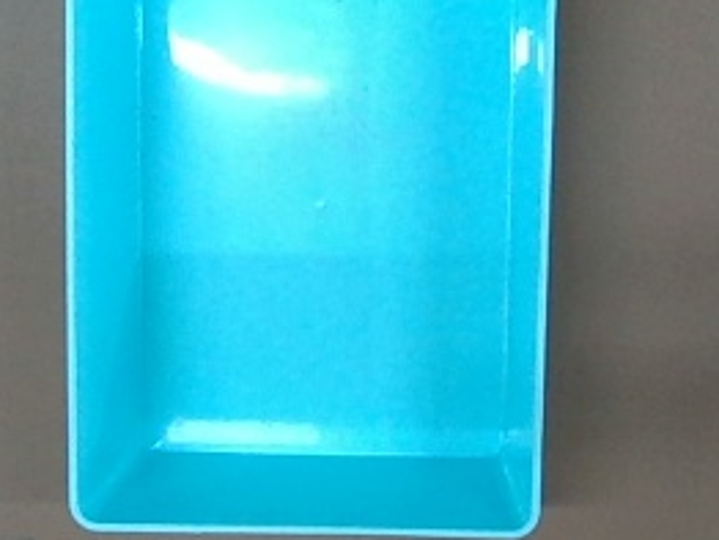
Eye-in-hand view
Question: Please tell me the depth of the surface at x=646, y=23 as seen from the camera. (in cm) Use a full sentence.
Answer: The z-distance from the camera to the surface at x=646, y=23 is 60.7 cm.

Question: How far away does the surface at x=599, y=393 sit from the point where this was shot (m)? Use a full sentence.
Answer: From the viewpoint of this photo, the surface at x=599, y=393 is 0.640 m away.

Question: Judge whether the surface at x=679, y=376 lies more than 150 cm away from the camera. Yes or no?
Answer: No

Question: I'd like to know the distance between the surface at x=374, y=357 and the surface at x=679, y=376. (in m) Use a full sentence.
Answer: Measured in 3D, the distance from the surface at x=374, y=357 to the surface at x=679, y=376 is 0.184 m.

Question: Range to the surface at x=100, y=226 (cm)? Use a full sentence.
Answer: Looking through the camera, the surface at x=100, y=226 is about 57.6 cm away.

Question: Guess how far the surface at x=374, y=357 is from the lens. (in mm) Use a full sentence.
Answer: The surface at x=374, y=357 appears at a camera distance of 644 mm.

